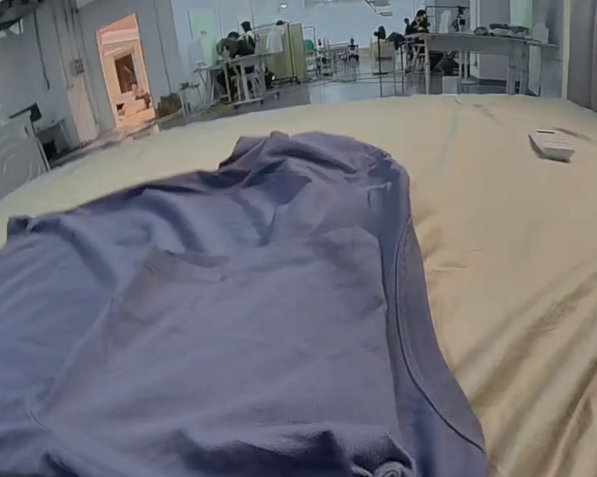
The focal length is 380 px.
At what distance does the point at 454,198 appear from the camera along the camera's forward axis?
0.32 meters

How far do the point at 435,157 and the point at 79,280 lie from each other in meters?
0.41

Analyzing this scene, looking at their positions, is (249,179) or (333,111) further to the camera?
(333,111)

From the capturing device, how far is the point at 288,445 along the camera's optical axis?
11.6cm

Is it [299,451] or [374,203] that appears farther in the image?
[374,203]

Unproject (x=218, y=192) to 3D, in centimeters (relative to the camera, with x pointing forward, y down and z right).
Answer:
(43.3, -5.4, -9.3)

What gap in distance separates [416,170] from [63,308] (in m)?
0.37

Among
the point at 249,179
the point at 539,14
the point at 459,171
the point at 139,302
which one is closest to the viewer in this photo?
the point at 139,302

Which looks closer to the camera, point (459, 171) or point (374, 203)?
point (374, 203)

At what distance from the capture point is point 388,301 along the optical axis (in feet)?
0.63

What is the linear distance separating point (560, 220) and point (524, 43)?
3347mm

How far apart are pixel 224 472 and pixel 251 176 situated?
0.34 metres

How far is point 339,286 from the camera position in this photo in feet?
0.68

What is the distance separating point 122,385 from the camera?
0.539 feet

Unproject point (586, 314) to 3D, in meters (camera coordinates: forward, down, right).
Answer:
(0.162, 0.035, 0.158)

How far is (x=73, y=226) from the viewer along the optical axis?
41.9 cm

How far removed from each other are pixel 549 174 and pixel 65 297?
0.50 m

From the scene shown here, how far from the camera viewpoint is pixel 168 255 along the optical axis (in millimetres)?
265

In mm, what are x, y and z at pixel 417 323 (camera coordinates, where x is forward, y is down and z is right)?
(176, 42, 59)

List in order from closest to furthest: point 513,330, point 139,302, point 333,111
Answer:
point 513,330 < point 139,302 < point 333,111

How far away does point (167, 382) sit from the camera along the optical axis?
16.2 centimetres

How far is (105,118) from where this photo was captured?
22.676ft

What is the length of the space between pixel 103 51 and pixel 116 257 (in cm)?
814.8
